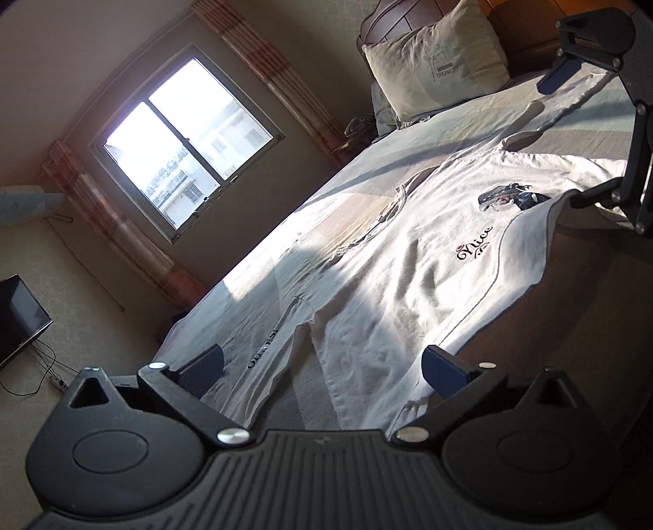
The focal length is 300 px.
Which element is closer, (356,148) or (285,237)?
(285,237)

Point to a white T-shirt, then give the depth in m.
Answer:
[408, 285], 0.382 m

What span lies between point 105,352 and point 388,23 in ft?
9.13

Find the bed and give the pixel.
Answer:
(335, 192)

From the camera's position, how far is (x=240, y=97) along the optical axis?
2.40 metres

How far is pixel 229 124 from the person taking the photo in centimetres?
251.4

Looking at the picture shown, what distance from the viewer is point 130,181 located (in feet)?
7.94

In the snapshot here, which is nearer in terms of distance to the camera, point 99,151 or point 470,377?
point 470,377

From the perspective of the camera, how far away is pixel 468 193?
44.6cm

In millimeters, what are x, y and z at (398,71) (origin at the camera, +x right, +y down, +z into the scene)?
(303, -829, 1011)

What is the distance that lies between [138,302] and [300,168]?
1.92 meters

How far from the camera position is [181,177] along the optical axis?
2.56 m

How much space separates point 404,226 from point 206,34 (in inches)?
116.20

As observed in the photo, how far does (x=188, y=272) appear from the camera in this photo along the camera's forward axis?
2.57 meters

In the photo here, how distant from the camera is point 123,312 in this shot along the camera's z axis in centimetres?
229.3

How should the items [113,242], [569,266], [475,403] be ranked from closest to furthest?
[475,403], [569,266], [113,242]

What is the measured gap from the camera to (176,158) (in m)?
2.50

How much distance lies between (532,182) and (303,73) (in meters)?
2.64

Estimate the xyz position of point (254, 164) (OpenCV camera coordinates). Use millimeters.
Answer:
(-622, -990, 2556)
